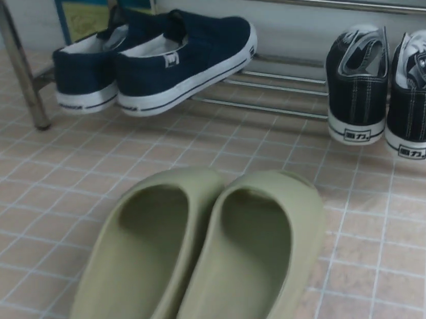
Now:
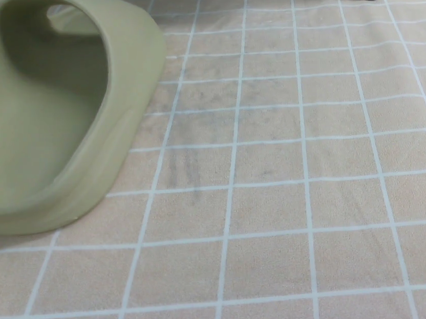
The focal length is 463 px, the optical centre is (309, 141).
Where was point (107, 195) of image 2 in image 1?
out of view
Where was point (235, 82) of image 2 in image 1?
[373, 271]
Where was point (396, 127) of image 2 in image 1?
out of view
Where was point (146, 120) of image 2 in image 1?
[303, 292]
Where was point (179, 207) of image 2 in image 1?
out of view
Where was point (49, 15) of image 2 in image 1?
[250, 189]
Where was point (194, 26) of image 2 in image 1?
[347, 203]
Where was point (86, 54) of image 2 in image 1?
[269, 226]
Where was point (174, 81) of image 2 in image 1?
[327, 258]
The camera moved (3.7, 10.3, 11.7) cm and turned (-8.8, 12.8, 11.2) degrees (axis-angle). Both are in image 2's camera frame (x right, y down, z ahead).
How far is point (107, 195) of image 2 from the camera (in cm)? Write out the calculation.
Match in image 1: out of view, so can't triangulate
Depth by eye ≈ 29.7 cm
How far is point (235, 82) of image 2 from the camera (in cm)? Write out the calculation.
Match in image 1: (373, 271)
Lens distortion: small
Corrected for the turn = (373, 271) rotated by (8.8, -12.8, -11.2) degrees = (285, 192)
Disparity in y = 192 - 82 = 110 px
Pixels from centre = 192 - 141 = 51 px
Depth = (focal length · move down - pixels from centre · move ahead) / disparity = (463 · 10.3 - 51 · 11.7) / 110 = (4768.9 - 596.7) / 110 = 4172.2 / 110 = 37.9 cm
